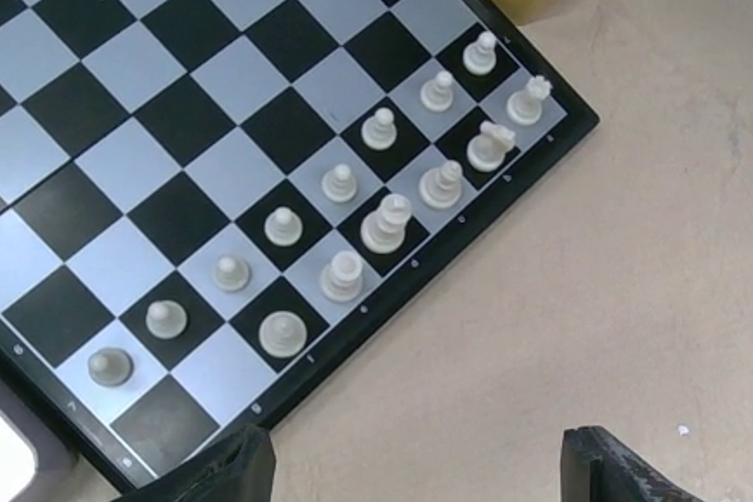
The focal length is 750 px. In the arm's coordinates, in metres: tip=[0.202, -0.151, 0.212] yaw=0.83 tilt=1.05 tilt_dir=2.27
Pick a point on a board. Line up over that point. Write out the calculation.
Board: at (68, 75)
Where the gripper would land: (350, 459)
Offset right in the picture ≈ -0.129 m
Offset up in the picture ≈ 0.162 m
Picture right, in the arm's axes = (cos(yaw), sin(yaw)) = (cos(0.83), sin(0.83)) = (0.675, 0.738)
Picture up, in the arm's axes = (-sin(yaw), cos(yaw)) = (-0.738, 0.675)
Move = offset right × picture right + offset up × picture up = -0.129 × (0.675, 0.738) + 0.162 × (-0.738, 0.675) = (-0.207, 0.014) m
Target = tip + move = (0.202, -0.151) + (-0.207, 0.014) = (-0.005, -0.137) m
Distance to move = √((-0.207)² + 0.014²) = 0.207 m
Lined up to begin with (within 0.02 m)? 0.207 ≥ 0.02, so no
